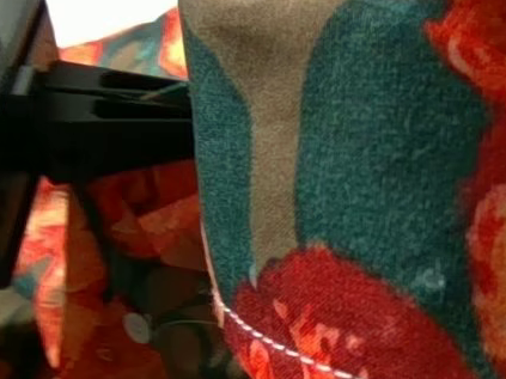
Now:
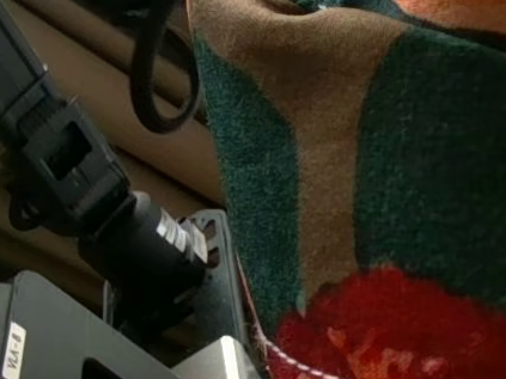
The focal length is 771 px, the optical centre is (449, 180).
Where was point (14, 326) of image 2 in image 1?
out of view
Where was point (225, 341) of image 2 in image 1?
out of view
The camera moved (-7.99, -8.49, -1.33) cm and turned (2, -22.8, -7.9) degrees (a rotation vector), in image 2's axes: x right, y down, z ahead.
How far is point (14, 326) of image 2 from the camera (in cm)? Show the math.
Match in image 1: out of view, so can't triangulate
Depth by eye ≈ 41.2 cm
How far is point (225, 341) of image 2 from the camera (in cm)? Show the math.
Match in image 1: out of view, so can't triangulate
Depth by eye ≈ 68.5 cm
